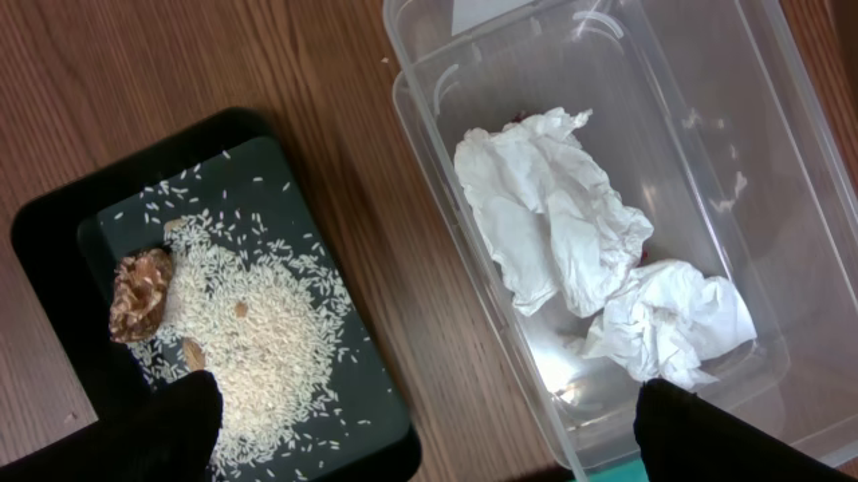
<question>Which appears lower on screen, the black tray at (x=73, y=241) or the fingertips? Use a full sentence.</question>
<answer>The fingertips are lower in the camera image.</answer>
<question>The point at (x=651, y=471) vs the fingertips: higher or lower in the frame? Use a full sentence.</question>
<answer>In the frame, the point at (x=651, y=471) appears lower than the fingertips.</answer>
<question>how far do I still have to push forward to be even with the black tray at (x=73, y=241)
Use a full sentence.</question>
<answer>The approach-axis offset between the TCP and the black tray at (x=73, y=241) is 20.9 cm.</answer>
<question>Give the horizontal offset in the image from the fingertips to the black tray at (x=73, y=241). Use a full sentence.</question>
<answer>To line the gripper up with the black tray at (x=73, y=241), it needs to move 26.0 cm left.</answer>
